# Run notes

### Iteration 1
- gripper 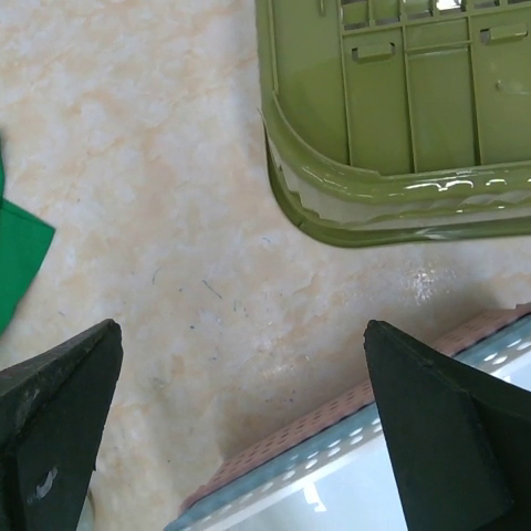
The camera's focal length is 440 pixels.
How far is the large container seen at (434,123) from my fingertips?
15.4 centimeters


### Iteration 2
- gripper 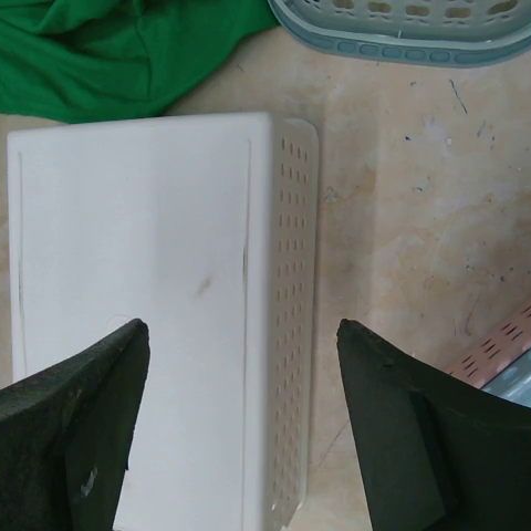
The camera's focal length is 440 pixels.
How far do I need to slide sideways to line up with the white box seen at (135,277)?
left by 7.0 centimeters

